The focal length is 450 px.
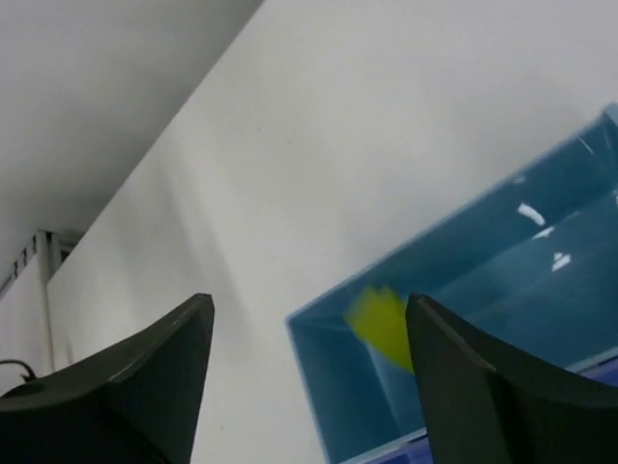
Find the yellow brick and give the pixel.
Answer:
(379, 321)

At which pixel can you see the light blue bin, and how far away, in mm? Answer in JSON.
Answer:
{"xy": [540, 267], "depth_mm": 223}

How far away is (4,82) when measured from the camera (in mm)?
500

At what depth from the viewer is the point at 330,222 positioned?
1.051 ft

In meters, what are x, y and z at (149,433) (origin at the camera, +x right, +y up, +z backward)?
(-0.032, -0.041, -0.090)

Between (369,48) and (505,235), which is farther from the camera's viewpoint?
(369,48)

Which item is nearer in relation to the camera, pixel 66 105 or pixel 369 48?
pixel 369 48

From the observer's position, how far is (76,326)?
20.62 inches

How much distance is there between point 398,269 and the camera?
0.21 meters

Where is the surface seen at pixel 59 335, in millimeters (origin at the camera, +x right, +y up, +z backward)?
(-301, -125, -546)

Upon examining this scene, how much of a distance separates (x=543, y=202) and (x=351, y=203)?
0.14 m

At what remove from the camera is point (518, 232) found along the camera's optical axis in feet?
0.71

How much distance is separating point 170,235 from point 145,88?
0.744 feet

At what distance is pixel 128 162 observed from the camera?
2.086ft

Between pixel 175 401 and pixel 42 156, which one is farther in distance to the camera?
pixel 42 156

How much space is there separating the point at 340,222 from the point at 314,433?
0.456 feet

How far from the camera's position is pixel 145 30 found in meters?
0.51

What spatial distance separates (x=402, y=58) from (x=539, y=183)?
0.17 metres

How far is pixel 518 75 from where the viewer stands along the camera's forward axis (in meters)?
0.26
